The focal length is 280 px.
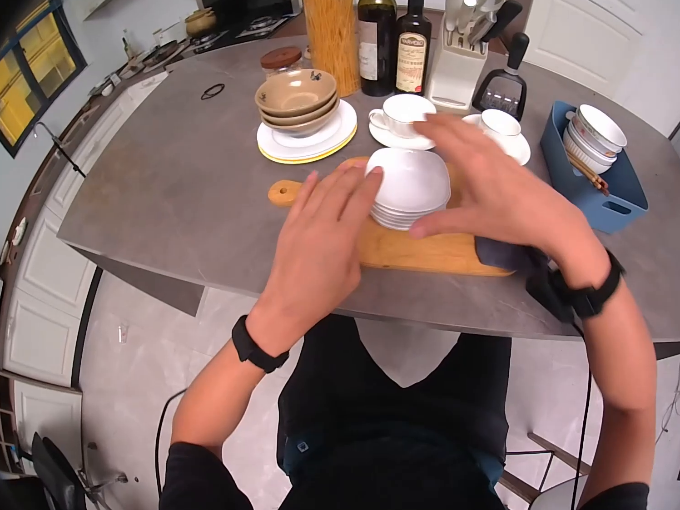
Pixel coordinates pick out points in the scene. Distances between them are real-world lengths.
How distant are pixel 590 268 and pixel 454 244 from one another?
18.9cm

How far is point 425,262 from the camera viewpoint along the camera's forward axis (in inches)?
13.36

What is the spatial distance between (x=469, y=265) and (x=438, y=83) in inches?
14.28

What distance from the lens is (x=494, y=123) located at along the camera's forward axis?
0.38m

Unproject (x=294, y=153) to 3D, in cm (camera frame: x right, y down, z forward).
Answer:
(-7.7, -16.8, 44.2)

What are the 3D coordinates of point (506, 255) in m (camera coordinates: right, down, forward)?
(0.206, 0.000, 0.305)

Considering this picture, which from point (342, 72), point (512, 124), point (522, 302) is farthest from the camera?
point (342, 72)

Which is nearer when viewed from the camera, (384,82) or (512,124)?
(512,124)

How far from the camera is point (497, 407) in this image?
45.5 cm

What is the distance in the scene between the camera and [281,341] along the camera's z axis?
262 mm

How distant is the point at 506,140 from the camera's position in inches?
14.82

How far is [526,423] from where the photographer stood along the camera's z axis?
91.2 cm

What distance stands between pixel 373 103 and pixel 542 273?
47.2 centimetres

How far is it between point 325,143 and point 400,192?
18.8cm

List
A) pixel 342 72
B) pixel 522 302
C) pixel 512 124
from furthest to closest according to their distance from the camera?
pixel 342 72 → pixel 512 124 → pixel 522 302

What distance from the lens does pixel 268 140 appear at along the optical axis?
45.5 cm

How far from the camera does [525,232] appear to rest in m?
0.19

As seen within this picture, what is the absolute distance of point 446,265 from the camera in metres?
0.34

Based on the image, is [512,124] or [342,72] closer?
[512,124]

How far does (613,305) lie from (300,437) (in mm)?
508

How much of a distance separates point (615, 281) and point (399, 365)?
1.13 metres

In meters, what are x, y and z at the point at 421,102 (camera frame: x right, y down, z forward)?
(0.133, -0.262, 0.413)
